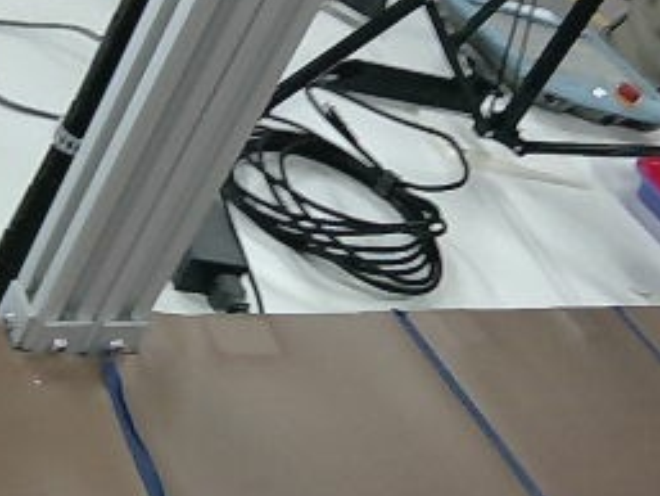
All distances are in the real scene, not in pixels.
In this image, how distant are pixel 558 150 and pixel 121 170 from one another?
730mm

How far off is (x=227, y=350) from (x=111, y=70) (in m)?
0.196

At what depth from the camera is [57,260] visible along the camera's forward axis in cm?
53.6

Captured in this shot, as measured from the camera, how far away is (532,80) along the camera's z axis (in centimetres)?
116.1

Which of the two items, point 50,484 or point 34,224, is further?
point 34,224

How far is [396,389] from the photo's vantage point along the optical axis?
0.702m

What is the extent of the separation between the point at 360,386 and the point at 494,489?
0.093 metres

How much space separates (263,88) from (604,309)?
0.479 metres

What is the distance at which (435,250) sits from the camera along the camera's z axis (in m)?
0.998

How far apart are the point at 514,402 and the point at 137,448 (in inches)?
11.09

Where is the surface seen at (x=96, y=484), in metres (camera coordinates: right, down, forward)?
(-0.103, 0.104, 0.532)

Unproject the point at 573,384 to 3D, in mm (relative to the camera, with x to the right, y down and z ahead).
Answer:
(162, 90, 806)

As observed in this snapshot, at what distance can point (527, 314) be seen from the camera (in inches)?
33.36

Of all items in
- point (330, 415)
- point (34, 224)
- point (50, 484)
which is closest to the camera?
point (50, 484)

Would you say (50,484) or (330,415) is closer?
(50,484)

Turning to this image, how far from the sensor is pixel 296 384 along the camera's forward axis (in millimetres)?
658

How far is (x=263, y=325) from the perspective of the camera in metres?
0.684

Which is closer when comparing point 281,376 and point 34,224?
point 34,224

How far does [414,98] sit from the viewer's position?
4.014 ft

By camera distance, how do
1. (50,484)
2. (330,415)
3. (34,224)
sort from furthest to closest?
1. (330,415)
2. (34,224)
3. (50,484)

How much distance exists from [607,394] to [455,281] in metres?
0.209

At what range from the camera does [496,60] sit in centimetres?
139.9

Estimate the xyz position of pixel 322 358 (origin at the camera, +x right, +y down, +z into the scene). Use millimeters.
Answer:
(-5, 63, 688)
